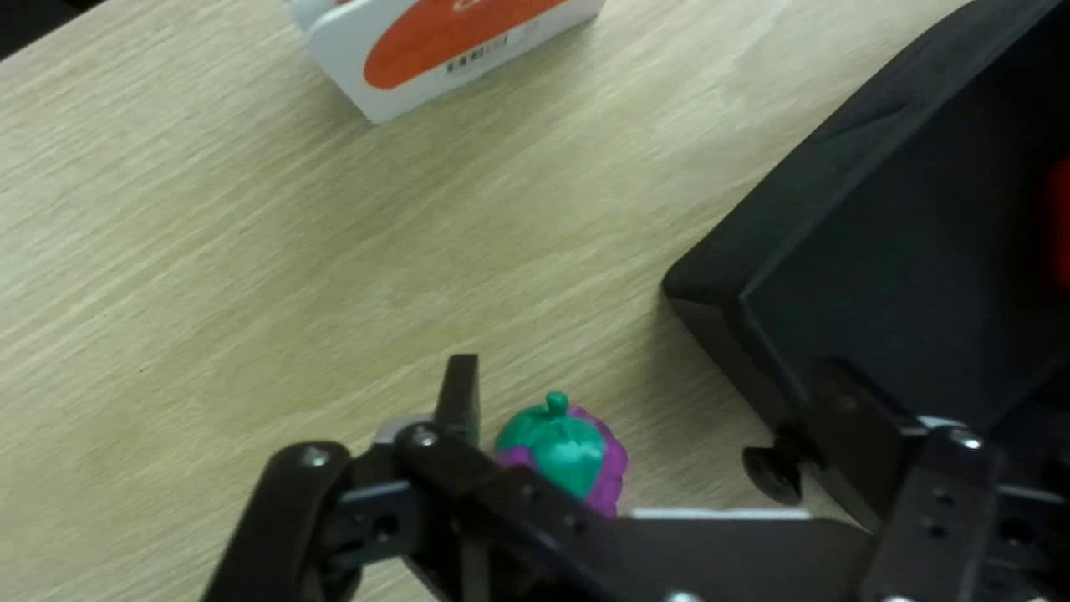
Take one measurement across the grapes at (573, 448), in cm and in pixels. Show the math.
Physical size ≈ 4.3 cm
Endpoints: (511, 418), (623, 473)
Apparent size = √((623 − 511)² + (473 − 418)²) = 125 px
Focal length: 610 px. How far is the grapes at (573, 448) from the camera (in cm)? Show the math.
Distance = focal length × physical size ÷ apparent size = 610 × 4.3 ÷ 125 = 21.0 cm
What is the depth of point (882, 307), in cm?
24.1
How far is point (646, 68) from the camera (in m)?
0.223
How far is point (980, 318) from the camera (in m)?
0.246
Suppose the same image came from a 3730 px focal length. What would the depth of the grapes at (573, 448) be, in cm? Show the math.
Distance = focal length × physical size ÷ apparent size = 3730 × 4.3 ÷ 125 = 128.3 cm
